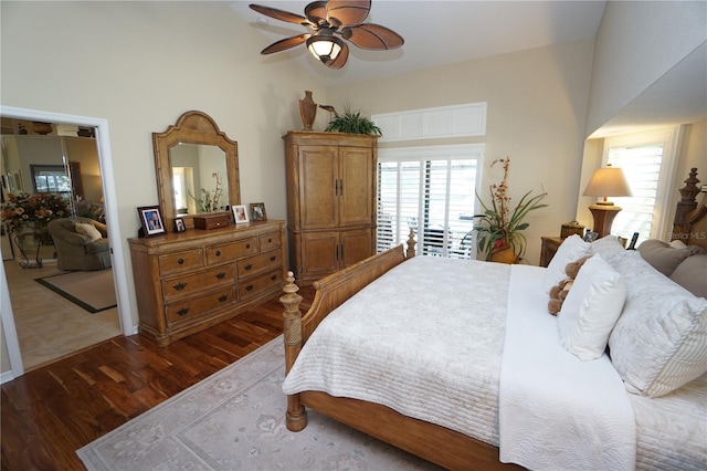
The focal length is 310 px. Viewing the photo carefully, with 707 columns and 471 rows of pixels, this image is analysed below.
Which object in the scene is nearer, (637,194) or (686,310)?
(686,310)

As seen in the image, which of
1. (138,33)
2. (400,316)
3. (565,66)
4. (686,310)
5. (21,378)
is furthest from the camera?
(565,66)

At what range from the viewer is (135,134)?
2.89 metres

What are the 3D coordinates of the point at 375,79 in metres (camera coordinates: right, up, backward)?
(0.32, 2.32, -4.64)

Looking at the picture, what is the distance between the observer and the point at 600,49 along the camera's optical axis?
3043mm

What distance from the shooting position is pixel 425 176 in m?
4.45

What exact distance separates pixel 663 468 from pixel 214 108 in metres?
4.24

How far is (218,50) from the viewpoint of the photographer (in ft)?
11.5

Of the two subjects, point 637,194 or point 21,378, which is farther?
point 637,194

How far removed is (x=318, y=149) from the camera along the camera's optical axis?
416cm

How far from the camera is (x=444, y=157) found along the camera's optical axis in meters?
4.29

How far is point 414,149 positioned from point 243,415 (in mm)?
3778

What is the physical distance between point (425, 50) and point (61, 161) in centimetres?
634

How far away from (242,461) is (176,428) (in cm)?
52

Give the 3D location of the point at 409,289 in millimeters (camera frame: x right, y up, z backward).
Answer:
(396, -380, -2221)

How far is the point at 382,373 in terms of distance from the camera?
4.83 ft

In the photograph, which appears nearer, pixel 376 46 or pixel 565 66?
pixel 376 46

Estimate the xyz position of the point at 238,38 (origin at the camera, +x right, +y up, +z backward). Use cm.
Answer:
(-137, 234, -372)

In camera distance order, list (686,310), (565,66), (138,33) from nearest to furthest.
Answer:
(686,310), (138,33), (565,66)

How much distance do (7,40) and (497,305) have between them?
3.75 meters

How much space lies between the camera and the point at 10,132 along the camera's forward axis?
508cm

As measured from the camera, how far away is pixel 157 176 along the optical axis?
3.09m

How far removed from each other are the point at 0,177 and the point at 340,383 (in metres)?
6.82
